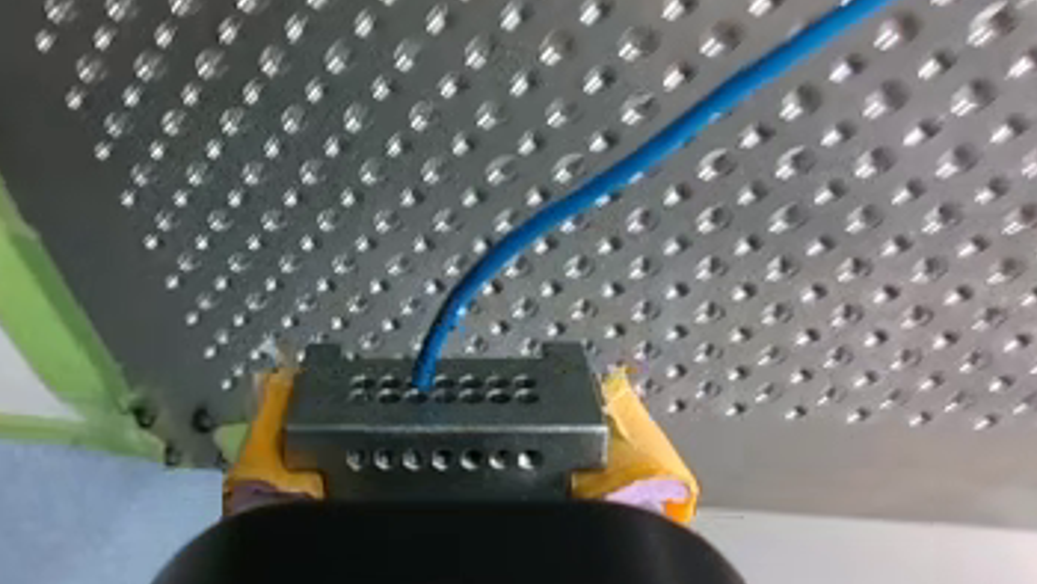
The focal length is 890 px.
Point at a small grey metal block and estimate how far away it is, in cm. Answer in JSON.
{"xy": [487, 440], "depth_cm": 11.0}
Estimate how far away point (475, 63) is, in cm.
24.7
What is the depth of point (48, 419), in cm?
44.5
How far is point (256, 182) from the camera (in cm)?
29.5
